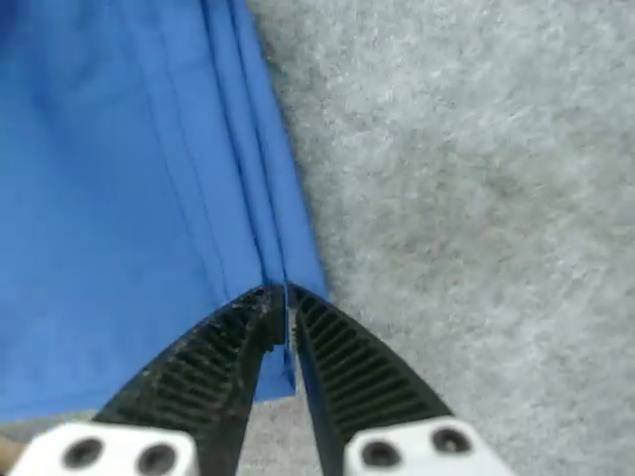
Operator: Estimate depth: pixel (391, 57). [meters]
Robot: Estimated at 0.127 m.
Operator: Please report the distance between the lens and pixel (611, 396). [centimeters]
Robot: The depth is 18.1 cm.
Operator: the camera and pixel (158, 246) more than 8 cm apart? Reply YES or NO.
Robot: YES
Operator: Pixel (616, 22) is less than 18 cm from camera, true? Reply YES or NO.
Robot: YES
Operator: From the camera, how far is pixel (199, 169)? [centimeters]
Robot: I'd say 13.2 cm.
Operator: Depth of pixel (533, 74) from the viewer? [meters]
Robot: The camera is 0.127 m from pixel (533, 74).
